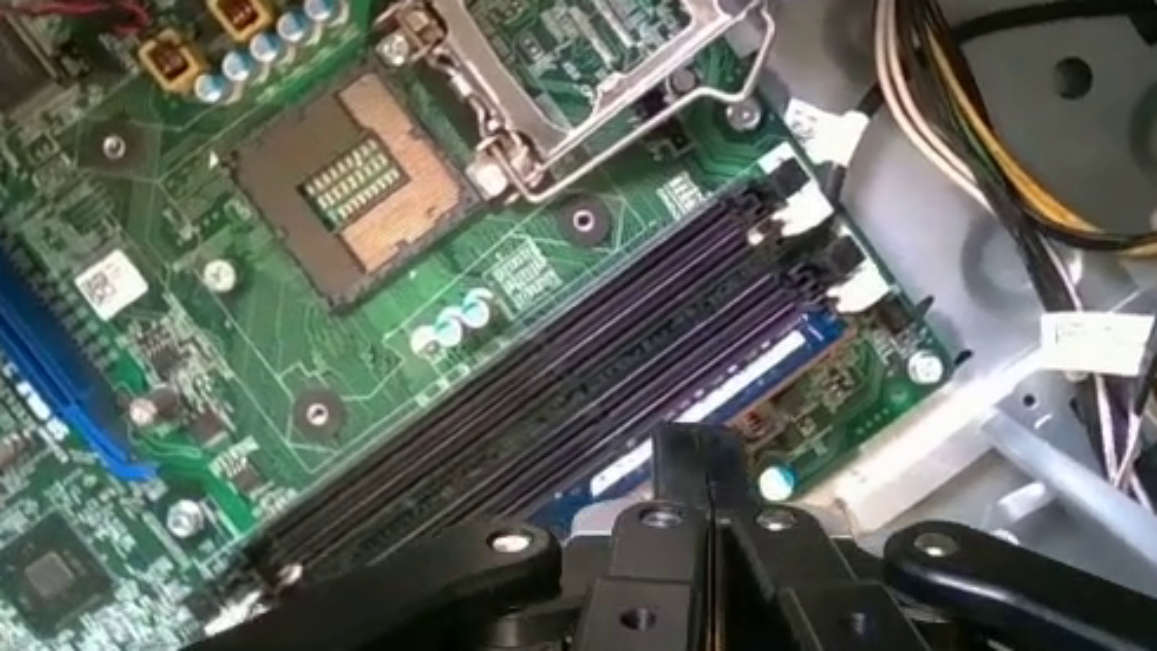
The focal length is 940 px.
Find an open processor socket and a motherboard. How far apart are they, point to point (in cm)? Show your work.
Open processor socket: pixel (360, 178), depth ≈ 20.9 cm
Motherboard: pixel (90, 166), depth ≈ 20.7 cm
Difference in the image plane ≈ 6.0 cm
Depth difference = 20.9 - 20.7 = 0.2 cm
Straight-line distance = √(difference in the image plane² + depth difference²) = √(6.0² + 0.2²) = 6.0 cm
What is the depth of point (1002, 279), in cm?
22.6
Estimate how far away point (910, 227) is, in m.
0.224
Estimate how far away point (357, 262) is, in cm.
20.8
